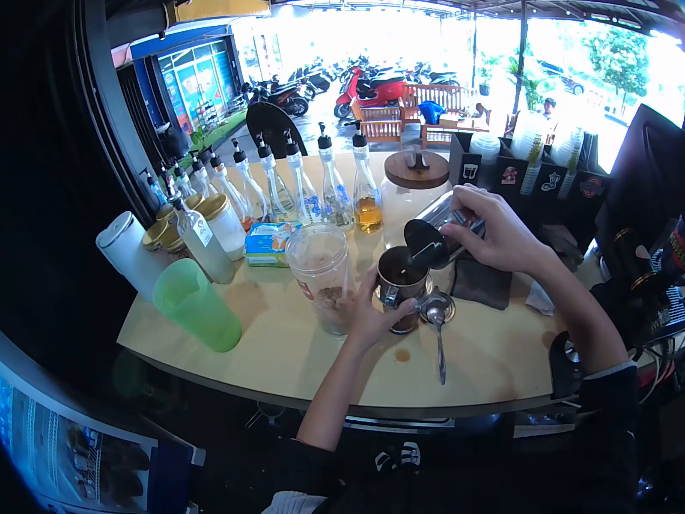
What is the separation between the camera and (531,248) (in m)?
0.213

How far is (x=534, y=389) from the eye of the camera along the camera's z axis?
341 millimetres

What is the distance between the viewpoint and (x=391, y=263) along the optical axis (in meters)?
0.401

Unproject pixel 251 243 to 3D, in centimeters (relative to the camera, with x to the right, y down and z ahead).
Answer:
(-21.7, -3.3, 60.1)

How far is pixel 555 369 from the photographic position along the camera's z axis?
34.6 cm

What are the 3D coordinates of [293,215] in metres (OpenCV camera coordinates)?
(-0.127, -0.106, 0.661)

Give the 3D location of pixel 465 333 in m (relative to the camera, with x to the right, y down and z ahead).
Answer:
(0.231, 0.145, 0.445)

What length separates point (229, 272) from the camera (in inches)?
24.86

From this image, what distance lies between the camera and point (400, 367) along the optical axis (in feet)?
1.407

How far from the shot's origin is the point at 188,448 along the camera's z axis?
3.286 feet

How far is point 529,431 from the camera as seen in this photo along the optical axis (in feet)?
2.331

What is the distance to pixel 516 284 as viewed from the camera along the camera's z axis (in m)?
0.482

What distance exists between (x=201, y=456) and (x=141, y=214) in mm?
1379

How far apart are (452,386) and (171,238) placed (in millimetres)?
698

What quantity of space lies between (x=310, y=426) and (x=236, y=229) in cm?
48.4

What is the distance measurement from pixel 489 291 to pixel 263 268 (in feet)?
1.696
